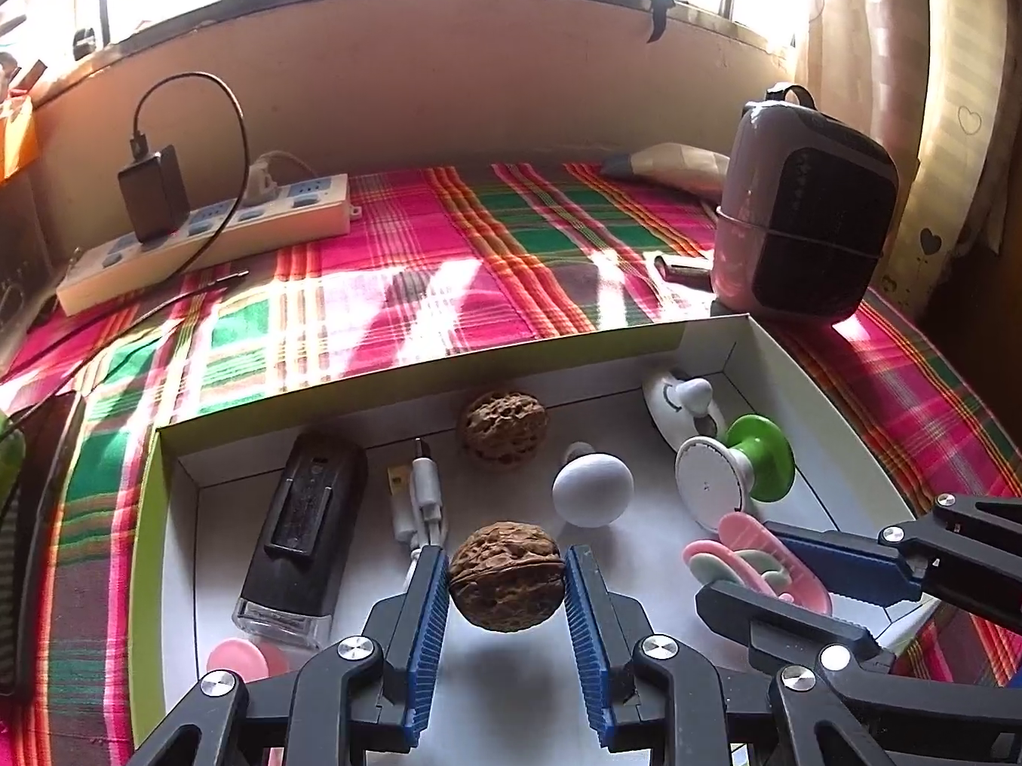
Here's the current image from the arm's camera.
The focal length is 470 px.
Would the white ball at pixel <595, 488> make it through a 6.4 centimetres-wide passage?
Yes.
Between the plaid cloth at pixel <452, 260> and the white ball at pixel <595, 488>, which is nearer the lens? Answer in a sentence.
In this photo, of the white ball at pixel <595, 488> and the plaid cloth at pixel <452, 260>, the one closer to the camera is the white ball.
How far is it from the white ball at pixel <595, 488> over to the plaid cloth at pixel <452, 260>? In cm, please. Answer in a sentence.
A straight line from the white ball at pixel <595, 488> to the plaid cloth at pixel <452, 260> would be 18.4 centimetres long.
